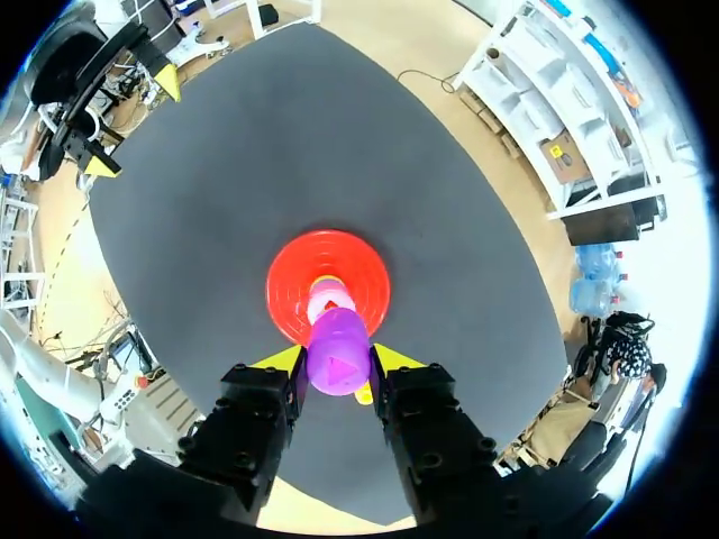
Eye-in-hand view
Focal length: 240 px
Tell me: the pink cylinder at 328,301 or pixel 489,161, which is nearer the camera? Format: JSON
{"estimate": "pink cylinder at 328,301"}
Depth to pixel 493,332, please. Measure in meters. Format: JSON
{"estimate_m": 0.36}
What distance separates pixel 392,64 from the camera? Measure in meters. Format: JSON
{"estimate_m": 1.11}
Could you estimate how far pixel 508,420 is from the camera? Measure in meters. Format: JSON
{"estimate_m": 0.36}
